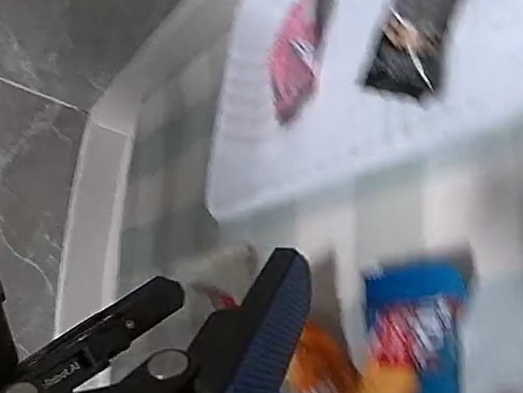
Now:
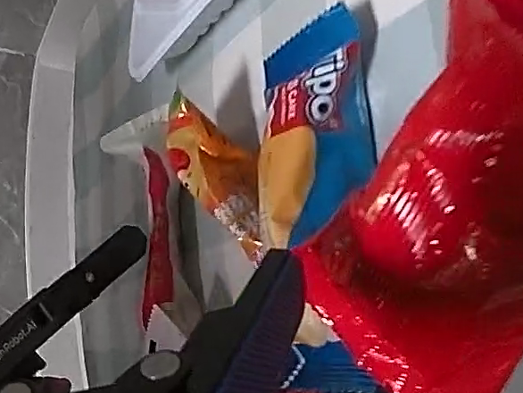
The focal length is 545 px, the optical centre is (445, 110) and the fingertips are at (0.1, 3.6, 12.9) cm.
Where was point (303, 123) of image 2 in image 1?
[408, 364]
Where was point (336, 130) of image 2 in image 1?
[435, 372]
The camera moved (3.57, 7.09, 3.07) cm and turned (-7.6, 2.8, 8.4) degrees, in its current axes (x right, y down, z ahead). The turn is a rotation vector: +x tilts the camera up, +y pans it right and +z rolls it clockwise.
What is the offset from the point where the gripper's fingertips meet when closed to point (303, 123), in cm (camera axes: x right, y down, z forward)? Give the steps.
Match in image 1: (408, 364)
Lens distortion: too large to triangulate
Depth by eye ≈ 18.0 cm
Right of the camera = (x - centre x) * depth / focal length = (303 - 445) * 18.0 / 545 = -4.7 cm
Down from the camera = (y - centre y) * depth / focal length = (123 - 110) * 18.0 / 545 = 0.4 cm
From the fingertips = (right, down, depth) - fingertips = (-4.7, 0.4, 18.0) - (0.1, 3.6, 12.9) = (-4.8, -3.2, 5.1) cm
If I closed now, would that point be between the fingertips? no
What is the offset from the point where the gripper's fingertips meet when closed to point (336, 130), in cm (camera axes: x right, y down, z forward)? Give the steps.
Match in image 1: (435, 372)
Lens distortion: too large to triangulate
Depth by eye ≈ 17.9 cm
Right of the camera = (x - centre x) * depth / focal length = (336 - 445) * 17.9 / 545 = -3.6 cm
Down from the camera = (y - centre y) * depth / focal length = (130 - 110) * 17.9 / 545 = 0.7 cm
From the fingertips = (right, down, depth) - fingertips = (-3.6, 0.7, 17.9) - (0.1, 3.6, 12.9) = (-3.7, -2.9, 5.0) cm
If I closed now, would that point be between the fingertips? no
